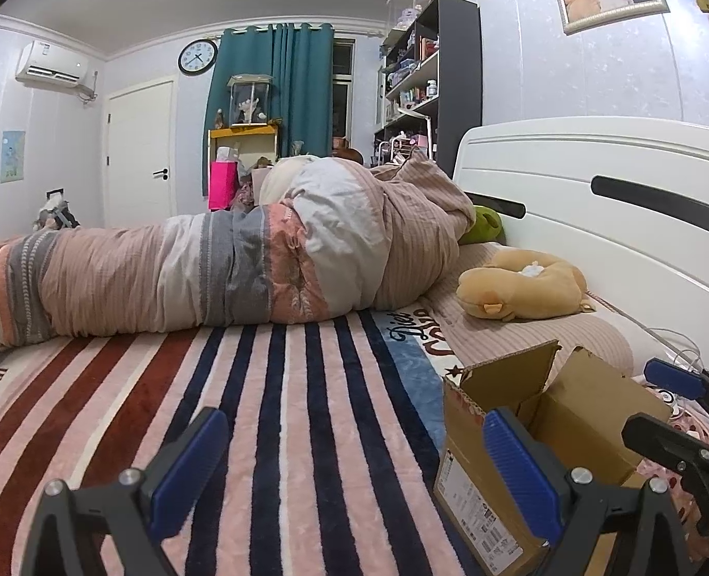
the spot at (x=299, y=64) camera distance - 95 inches
shallower of the spot at (x=426, y=268) and the spot at (x=407, y=353) - the spot at (x=407, y=353)
the spot at (x=450, y=285) camera distance - 30 inches
the spot at (x=363, y=64)/the spot at (x=268, y=499) farther from lens - the spot at (x=363, y=64)
distance from the spot at (x=285, y=104) to the spot at (x=450, y=285) - 103 inches
the spot at (x=285, y=104) range from camera - 100 inches
